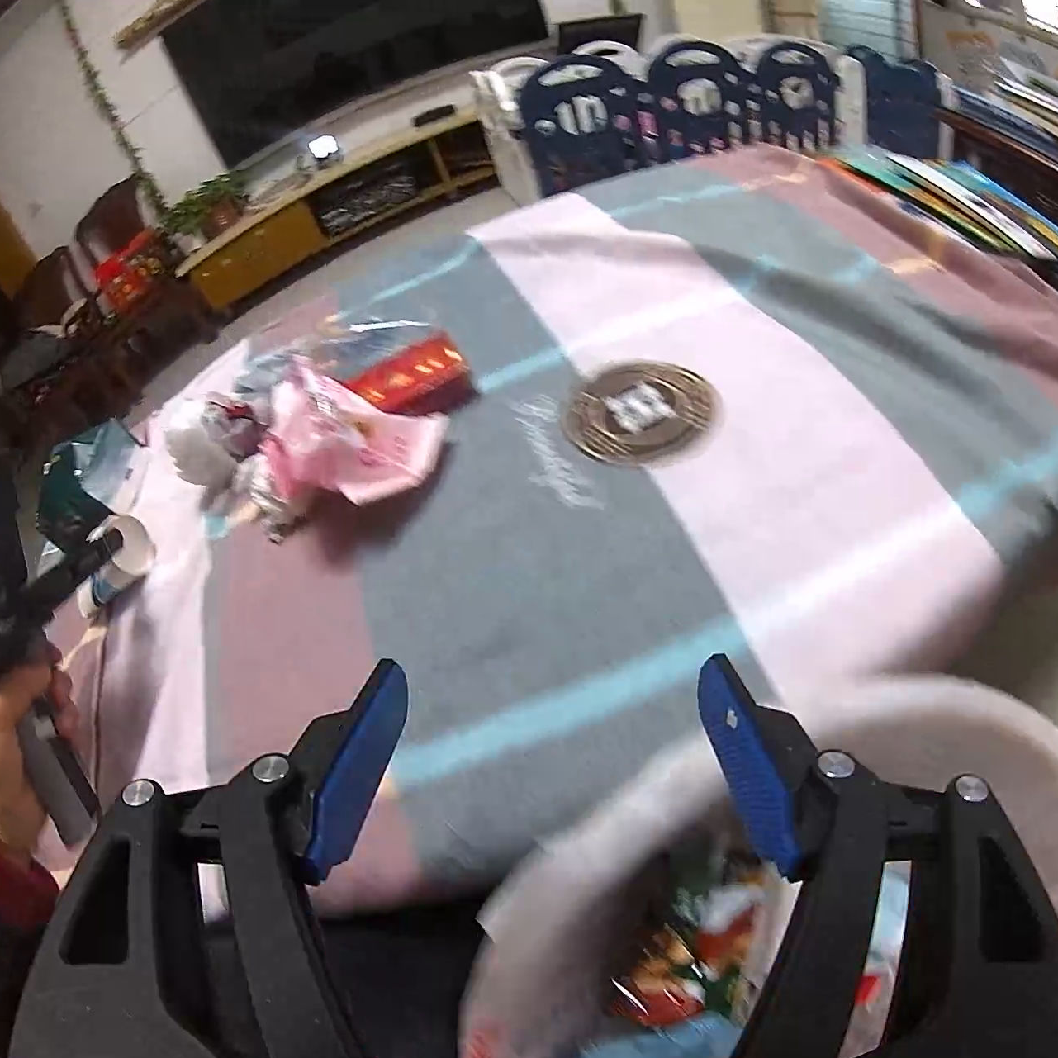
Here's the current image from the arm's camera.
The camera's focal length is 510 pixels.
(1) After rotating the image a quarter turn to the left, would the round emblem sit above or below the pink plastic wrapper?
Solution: Above
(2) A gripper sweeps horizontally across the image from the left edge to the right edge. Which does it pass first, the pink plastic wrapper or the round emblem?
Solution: The pink plastic wrapper
